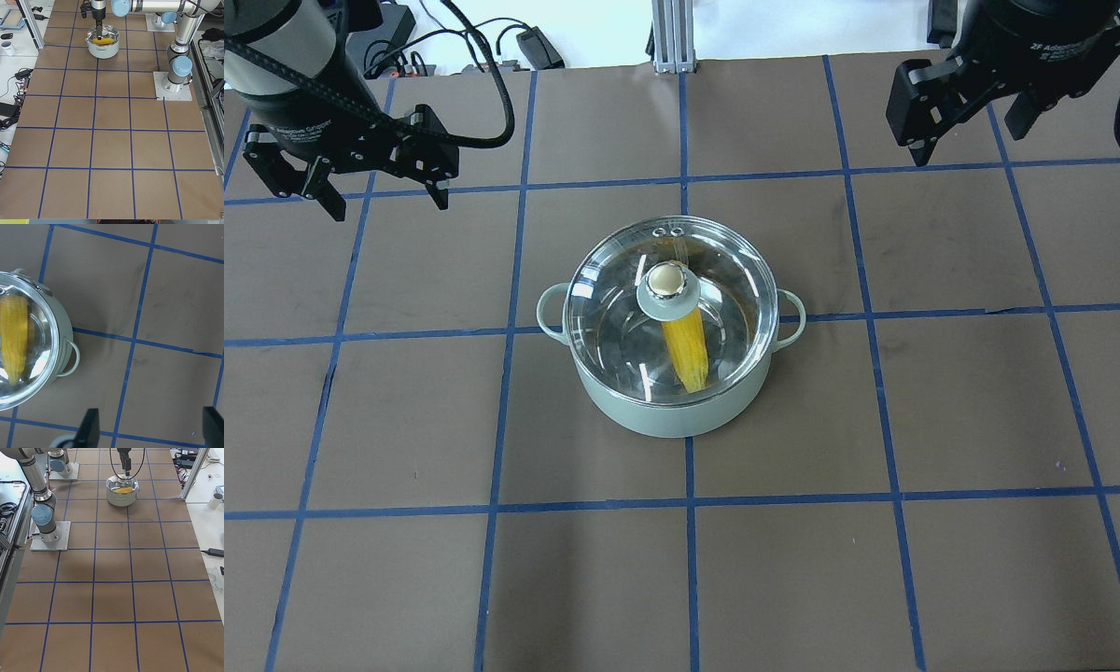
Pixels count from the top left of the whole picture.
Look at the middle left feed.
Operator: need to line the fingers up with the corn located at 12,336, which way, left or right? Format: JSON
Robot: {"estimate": "left"}
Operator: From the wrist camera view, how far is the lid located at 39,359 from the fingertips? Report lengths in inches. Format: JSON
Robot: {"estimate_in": 14.8}
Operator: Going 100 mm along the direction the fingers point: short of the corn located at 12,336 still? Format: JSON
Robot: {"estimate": true}
